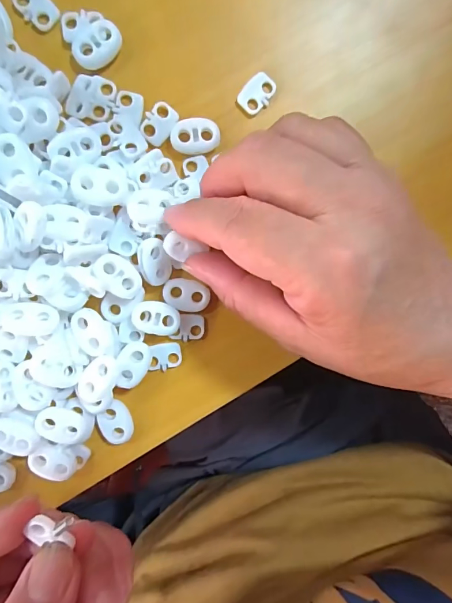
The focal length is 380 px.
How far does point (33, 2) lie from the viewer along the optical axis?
0.162 meters

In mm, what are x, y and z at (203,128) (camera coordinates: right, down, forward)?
(-10, -78, 173)

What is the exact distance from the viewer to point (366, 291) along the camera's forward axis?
121 mm

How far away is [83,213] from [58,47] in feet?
0.242

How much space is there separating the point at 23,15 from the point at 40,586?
222 millimetres

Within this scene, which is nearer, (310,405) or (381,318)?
(381,318)

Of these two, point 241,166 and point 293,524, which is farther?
point 293,524

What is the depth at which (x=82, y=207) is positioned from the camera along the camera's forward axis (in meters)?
0.163

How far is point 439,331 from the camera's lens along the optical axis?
0.453ft

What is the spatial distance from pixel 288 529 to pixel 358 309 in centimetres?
16.8

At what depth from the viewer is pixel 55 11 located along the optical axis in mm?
164

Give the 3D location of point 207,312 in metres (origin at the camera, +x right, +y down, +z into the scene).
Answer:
(-0.009, 0.006, 0.188)

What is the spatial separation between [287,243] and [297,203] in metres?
0.016

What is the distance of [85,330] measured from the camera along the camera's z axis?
169 mm

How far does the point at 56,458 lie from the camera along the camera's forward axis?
0.587 feet

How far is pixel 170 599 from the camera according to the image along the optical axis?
23.1cm

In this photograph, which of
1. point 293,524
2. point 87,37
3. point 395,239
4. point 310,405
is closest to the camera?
point 395,239

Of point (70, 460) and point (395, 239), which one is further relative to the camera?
point (70, 460)

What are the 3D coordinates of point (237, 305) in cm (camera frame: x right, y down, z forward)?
(0.5, 0.2, 15.9)

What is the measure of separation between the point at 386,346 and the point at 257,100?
125mm

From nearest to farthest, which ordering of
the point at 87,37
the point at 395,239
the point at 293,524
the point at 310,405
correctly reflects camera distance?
the point at 395,239 → the point at 87,37 → the point at 293,524 → the point at 310,405

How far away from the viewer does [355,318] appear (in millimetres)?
125

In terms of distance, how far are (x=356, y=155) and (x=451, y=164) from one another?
0.325 feet
